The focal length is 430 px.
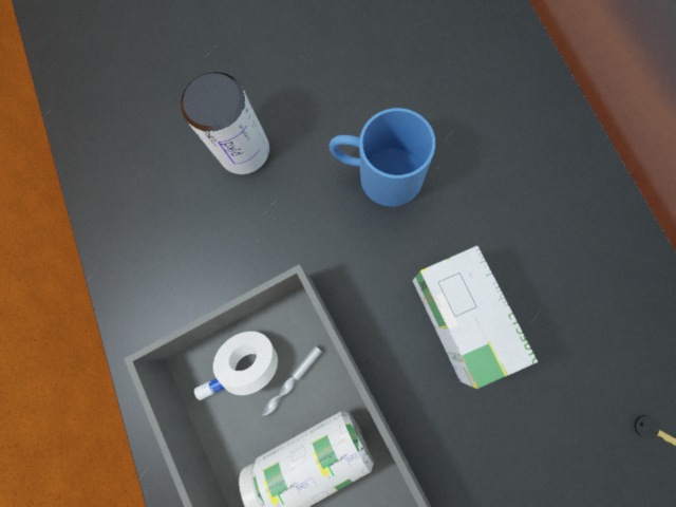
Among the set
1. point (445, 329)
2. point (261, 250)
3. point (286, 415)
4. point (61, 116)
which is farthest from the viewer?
point (61, 116)

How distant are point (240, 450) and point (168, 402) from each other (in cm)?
9.5

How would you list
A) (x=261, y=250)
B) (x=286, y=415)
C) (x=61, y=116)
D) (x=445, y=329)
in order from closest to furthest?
(x=445, y=329), (x=286, y=415), (x=261, y=250), (x=61, y=116)

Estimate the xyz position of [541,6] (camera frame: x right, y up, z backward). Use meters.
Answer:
(0.312, 0.379, -0.659)

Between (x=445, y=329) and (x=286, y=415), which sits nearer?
(x=445, y=329)

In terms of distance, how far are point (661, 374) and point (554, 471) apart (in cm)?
15.9

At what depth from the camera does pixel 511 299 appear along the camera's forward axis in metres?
0.49

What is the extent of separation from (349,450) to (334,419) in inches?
1.37

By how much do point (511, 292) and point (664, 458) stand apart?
0.23 meters

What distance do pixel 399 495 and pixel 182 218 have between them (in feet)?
1.34

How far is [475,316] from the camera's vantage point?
0.42 m

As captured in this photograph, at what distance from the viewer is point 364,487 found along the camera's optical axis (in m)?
0.46

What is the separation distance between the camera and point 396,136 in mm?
503

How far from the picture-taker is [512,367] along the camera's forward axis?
40.7cm

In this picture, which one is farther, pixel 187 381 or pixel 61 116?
pixel 61 116

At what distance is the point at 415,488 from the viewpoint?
39.1cm

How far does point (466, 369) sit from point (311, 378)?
17.2 centimetres

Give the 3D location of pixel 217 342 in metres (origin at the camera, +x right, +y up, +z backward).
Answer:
(-0.141, -0.104, -0.501)

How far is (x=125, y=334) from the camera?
0.51 m

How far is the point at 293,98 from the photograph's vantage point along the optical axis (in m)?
0.56

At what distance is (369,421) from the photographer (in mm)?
473

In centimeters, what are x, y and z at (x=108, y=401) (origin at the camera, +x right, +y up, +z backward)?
(-50.9, -32.9, -95.1)

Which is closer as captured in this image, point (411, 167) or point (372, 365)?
point (372, 365)
